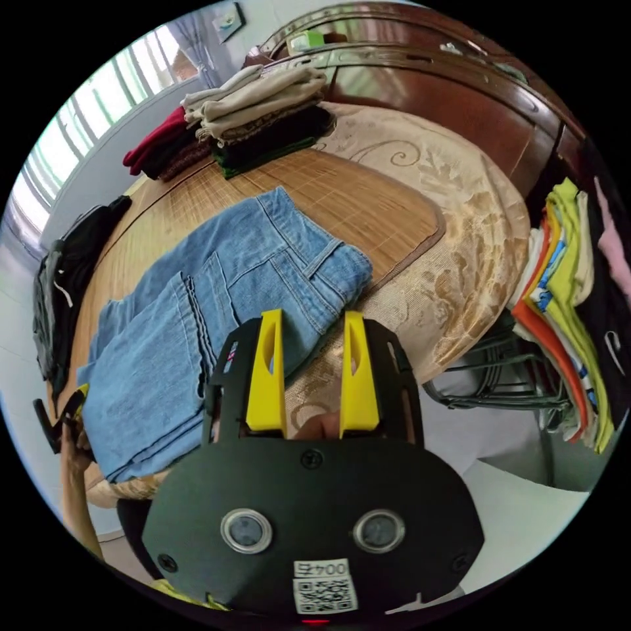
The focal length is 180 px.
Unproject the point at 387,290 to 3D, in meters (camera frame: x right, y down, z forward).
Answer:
(0.080, -0.032, 0.189)

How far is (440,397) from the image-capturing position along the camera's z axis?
44.4 cm

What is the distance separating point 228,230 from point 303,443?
0.264 m

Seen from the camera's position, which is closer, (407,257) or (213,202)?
(407,257)

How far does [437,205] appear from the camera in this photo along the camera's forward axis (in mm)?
207

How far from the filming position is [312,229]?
0.621 ft

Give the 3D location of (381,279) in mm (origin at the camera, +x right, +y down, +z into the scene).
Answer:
(76, -46, 194)

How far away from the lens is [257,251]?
0.203 m

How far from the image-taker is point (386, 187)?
0.236 metres

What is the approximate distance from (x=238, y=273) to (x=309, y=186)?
20.4 cm

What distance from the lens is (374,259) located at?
0.663 feet

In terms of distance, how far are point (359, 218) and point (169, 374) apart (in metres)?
0.321

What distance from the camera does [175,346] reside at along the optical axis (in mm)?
192

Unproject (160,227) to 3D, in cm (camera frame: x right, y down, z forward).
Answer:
(-36.5, -22.3, 31.4)

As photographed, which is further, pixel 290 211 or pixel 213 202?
pixel 213 202

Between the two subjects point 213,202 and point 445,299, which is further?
point 213,202

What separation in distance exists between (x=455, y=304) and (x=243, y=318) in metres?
0.246

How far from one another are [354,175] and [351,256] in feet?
0.715

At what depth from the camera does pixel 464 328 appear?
193 mm

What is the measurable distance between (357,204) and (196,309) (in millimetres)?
265

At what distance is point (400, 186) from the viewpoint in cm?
23.1
